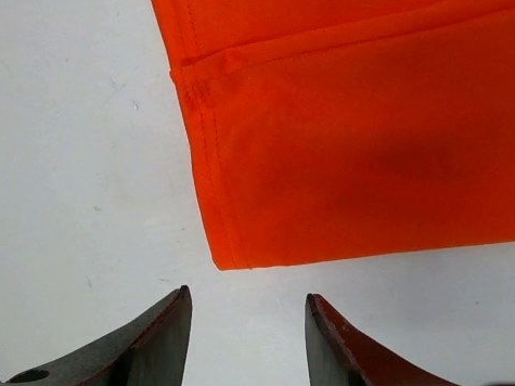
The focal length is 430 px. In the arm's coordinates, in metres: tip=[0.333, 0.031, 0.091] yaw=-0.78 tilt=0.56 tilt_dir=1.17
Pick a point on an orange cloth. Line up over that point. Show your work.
Orange cloth: pixel (363, 120)
Spot straight below the gripper: (284, 238)
Error right in the picture ≈ 0.034 m
Error up in the picture ≈ 0.057 m
Picture right, in the arm's axes = (cos(yaw), sin(yaw)) = (cos(-0.78), sin(-0.78)) = (0.711, -0.703)
Picture up, in the arm's axes = (-sin(yaw), cos(yaw)) = (0.703, 0.711)
Move = error right × picture right + error up × picture up = 0.034 × (0.711, -0.703) + 0.057 × (0.703, 0.711) = (0.064, 0.017) m
New position = tip + move = (0.333, 0.031) + (0.064, 0.017) = (0.397, 0.048) m
Distance to move = √(0.064² + 0.017²) = 0.066 m
Lined up before the move (within 0.02 m)? 0.066 ≥ 0.02, so no
